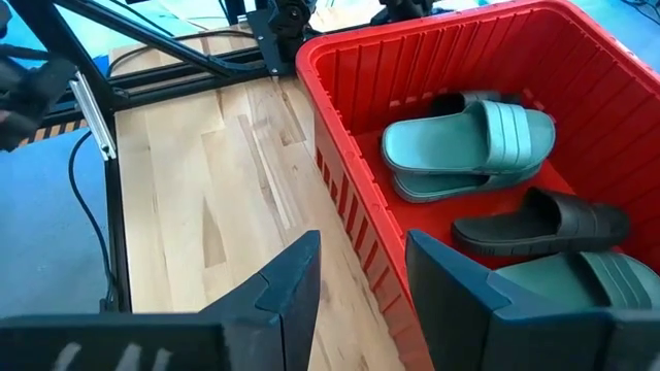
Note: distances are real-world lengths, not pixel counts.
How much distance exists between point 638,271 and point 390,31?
47.7 cm

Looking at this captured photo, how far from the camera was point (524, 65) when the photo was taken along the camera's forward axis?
1.927 feet

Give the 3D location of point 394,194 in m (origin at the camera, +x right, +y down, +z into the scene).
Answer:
(0.098, 0.012, 0.553)

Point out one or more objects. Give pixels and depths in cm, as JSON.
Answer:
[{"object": "bare wooden table", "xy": [207, 237], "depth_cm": 52.1}]

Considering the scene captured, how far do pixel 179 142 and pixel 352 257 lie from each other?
381mm

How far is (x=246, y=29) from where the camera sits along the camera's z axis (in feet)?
2.599

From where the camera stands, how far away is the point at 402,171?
0.514 metres

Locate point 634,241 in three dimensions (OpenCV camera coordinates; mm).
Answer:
(444, 81, 492)

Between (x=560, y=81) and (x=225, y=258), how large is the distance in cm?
60.3

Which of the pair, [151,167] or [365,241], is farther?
[151,167]

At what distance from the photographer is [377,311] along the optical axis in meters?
0.462

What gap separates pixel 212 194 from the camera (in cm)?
56.1

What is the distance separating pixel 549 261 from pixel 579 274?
0.040m

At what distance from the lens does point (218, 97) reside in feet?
2.222

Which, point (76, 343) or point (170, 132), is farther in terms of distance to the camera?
point (170, 132)

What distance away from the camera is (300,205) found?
0.554 m

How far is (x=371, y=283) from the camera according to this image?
45.6cm

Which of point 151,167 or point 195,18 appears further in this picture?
point 195,18
